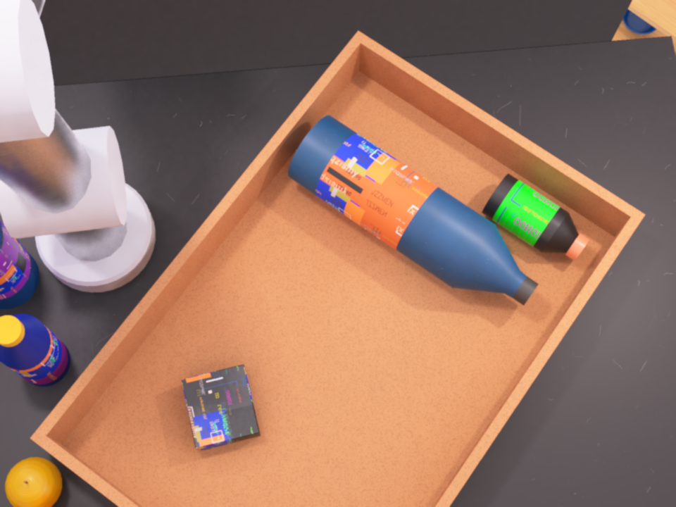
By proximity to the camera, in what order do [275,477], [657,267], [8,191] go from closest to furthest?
[8,191], [275,477], [657,267]

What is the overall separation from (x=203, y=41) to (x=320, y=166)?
417 millimetres

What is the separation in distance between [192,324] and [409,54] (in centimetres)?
61.6

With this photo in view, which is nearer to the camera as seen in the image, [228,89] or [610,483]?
[610,483]

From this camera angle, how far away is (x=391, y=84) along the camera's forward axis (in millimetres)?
1321

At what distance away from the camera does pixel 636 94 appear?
134.5 cm

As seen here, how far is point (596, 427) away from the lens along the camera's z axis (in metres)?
1.217

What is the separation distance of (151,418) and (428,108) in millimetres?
496

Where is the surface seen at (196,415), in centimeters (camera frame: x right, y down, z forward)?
(-15.7, 18.0, 118.8)

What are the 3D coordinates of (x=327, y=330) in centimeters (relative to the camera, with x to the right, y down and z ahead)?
(-1.3, 9.0, 124.6)

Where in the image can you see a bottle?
(32,350)

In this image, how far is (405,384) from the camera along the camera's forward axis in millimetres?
1227

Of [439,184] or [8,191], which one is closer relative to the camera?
[8,191]

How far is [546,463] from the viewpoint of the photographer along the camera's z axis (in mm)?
1204

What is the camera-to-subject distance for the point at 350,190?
121.6cm

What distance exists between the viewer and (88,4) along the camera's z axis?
142.1cm

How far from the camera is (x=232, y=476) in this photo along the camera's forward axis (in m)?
1.195

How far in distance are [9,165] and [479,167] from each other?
61.5 cm
